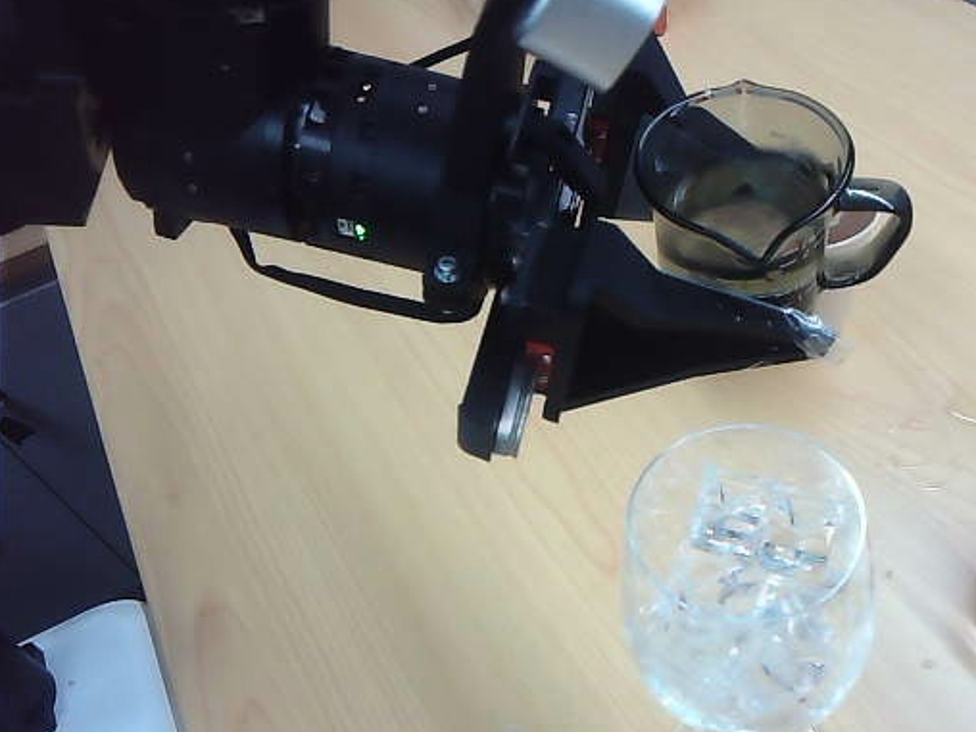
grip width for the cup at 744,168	2.3 inches
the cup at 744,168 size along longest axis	3.2 inches
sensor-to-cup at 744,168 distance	9.9 inches
